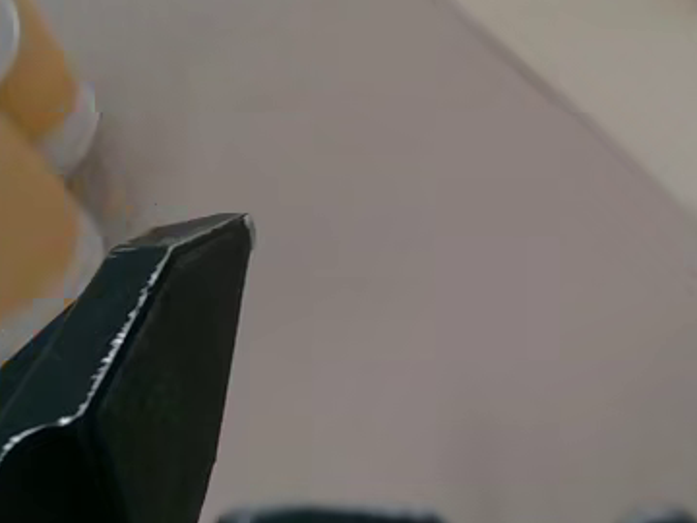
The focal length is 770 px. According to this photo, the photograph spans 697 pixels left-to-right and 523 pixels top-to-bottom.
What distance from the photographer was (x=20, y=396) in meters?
0.063

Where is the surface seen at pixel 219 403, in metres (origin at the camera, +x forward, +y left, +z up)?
(0.089, 0.014, -0.016)

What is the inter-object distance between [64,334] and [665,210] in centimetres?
31.4

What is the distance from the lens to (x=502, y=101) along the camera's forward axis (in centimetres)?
37.0

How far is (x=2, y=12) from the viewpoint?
24.1 cm

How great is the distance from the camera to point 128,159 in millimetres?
351

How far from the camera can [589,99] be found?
368 millimetres

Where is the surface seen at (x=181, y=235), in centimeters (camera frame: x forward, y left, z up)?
(8.8, 1.8, 0.3)

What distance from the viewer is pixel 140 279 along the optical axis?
0.073m

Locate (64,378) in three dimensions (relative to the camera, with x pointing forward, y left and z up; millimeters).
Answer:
(63, 22, -9)

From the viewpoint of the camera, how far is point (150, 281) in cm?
7.3

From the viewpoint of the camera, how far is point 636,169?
34.6cm

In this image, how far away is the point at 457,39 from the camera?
1.289 ft

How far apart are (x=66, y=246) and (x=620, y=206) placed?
0.753ft
